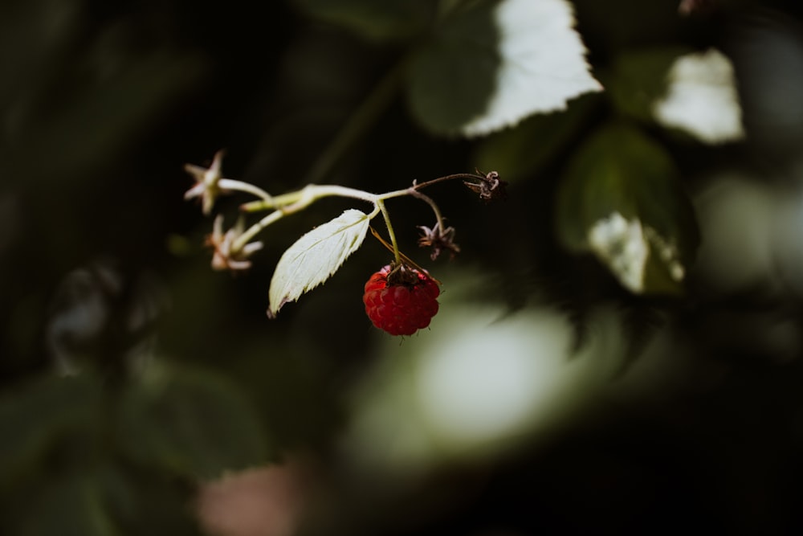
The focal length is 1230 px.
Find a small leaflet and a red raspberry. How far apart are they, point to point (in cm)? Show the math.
Small leaflet: pixel (316, 257), depth: about 20.9 cm
Red raspberry: pixel (401, 300), depth: about 21.9 cm
Gap across the image: about 1.6 cm
Depth gap = 21.9 - 20.9 = 1.0 cm
Straight-line distance = sqrt(gap across the image^2 + depth gap^2) = sqrt(1.6^2 + 1.0^2) = 1.9 cm
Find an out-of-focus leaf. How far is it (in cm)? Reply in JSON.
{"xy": [629, 210], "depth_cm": 25.6}
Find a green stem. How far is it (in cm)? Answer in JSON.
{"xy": [357, 124], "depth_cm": 30.8}
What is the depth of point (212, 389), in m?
0.362
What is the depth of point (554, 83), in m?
0.248
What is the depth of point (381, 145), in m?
0.351
